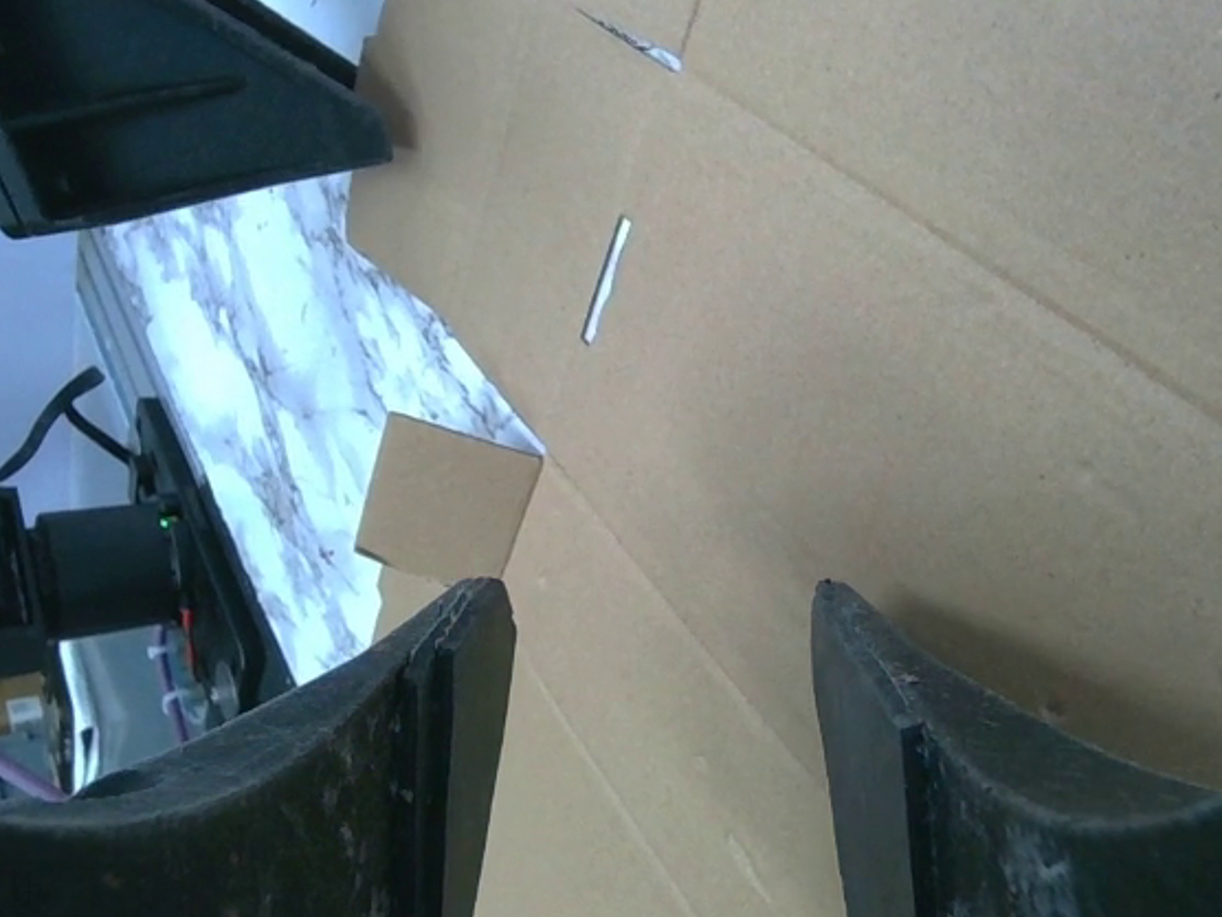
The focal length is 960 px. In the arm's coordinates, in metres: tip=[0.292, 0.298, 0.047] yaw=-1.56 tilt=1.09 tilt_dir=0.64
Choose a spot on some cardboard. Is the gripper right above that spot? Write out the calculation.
Cardboard: pixel (1102, 350)
Spot straight below the gripper: (801, 573)
Error right in the image ≈ 0.055 m
Error up in the image ≈ 0.037 m
Image right, in the arm's axes = (cos(yaw), sin(yaw)) = (cos(-1.56), sin(-1.56)) = (0.011, -1.000)
Image up, in the arm's axes = (-sin(yaw), cos(yaw)) = (1.000, 0.011)
Move = error right × image right + error up × image up = 0.055 × (0.011, -1.000) + 0.037 × (1.000, 0.011) = (0.038, -0.055) m
Goal = tip + move = (0.292, 0.298) + (0.038, -0.055) = (0.330, 0.243) m
Distance to move = √(0.038² + (-0.055)²) = 0.067 m
Lined up (within 0.02 m)? 0.067 ≥ 0.02, so no
